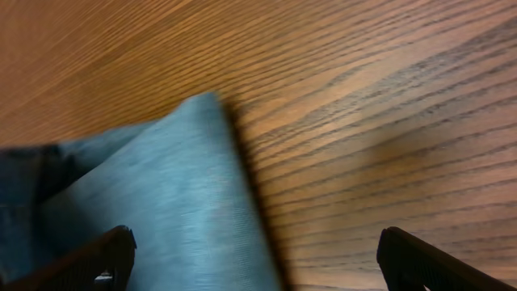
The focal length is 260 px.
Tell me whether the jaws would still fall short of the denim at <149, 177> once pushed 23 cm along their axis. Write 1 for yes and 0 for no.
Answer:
0
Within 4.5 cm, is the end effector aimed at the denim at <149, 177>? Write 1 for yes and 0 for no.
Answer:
0
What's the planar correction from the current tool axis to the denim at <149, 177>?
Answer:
left: 8.3 cm; down: 3.7 cm
